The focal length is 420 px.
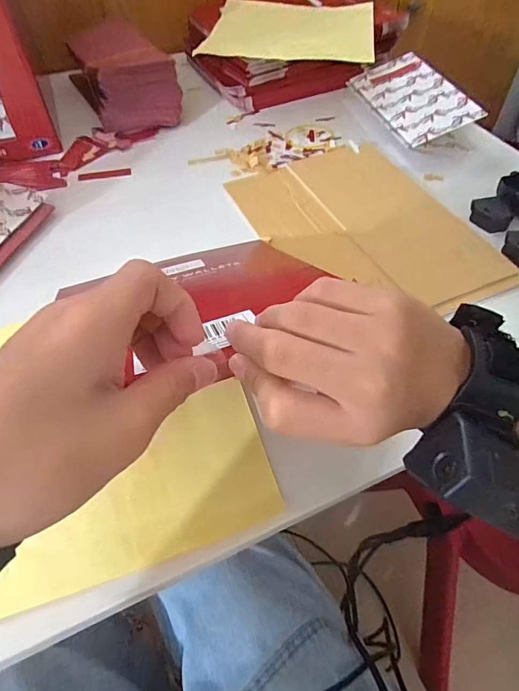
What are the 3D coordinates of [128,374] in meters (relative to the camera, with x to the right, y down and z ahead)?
(-0.046, 0.010, 0.149)

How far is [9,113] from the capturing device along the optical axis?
46.6 cm

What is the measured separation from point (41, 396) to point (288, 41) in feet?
1.912

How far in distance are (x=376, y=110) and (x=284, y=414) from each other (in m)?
0.498

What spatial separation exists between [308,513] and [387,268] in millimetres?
234

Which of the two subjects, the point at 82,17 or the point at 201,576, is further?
the point at 82,17

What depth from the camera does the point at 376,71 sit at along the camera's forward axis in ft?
1.843

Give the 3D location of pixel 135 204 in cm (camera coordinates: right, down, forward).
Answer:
(-13.5, -15.4, 46.4)

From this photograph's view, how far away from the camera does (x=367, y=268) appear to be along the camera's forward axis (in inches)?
15.46

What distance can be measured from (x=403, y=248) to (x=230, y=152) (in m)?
0.254

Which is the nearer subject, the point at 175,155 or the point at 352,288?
the point at 352,288

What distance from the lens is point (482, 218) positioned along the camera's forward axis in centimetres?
42.5

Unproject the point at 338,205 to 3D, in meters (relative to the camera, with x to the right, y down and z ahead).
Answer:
(0.082, -0.147, 0.444)

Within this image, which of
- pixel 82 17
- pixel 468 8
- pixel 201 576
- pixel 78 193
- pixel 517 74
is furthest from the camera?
pixel 517 74

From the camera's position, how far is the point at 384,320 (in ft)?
0.570

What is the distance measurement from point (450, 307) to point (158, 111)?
0.436 meters

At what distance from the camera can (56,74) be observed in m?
0.640

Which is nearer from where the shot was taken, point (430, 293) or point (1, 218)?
point (430, 293)

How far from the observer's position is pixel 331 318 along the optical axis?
0.580 ft

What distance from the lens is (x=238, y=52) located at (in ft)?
1.724

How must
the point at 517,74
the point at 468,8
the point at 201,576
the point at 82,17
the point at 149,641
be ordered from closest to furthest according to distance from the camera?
the point at 201,576
the point at 149,641
the point at 82,17
the point at 468,8
the point at 517,74

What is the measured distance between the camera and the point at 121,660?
37.5 centimetres

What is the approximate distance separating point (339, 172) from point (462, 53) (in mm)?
787
